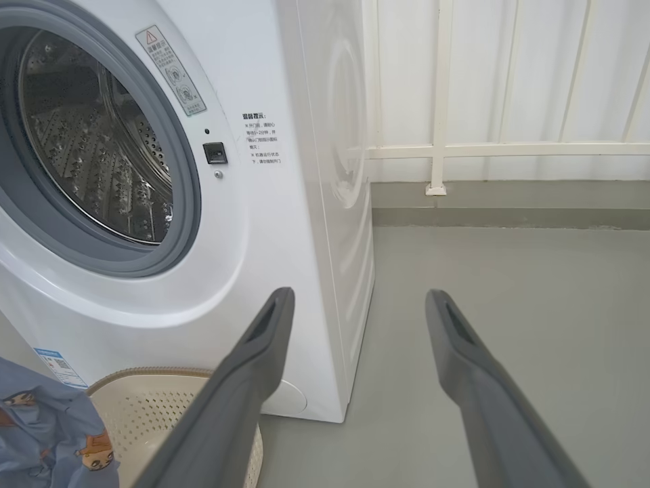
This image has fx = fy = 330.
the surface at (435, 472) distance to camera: 43.9cm.
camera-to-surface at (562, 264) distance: 75.8cm.
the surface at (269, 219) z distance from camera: 33.8cm.
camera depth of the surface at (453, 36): 85.5cm.
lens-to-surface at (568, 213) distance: 87.3cm.
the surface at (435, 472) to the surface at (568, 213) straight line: 79.4cm.
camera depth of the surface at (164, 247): 41.2cm.
